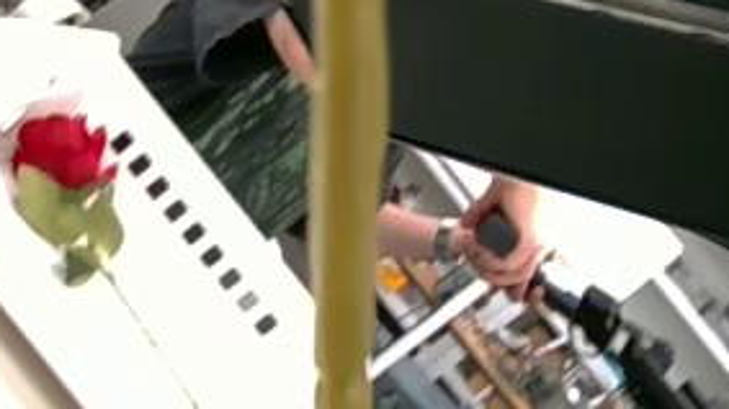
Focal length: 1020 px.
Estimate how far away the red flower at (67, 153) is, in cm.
77.4
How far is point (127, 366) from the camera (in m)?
0.726
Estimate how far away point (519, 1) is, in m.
0.100
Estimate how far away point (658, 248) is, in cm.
314.6
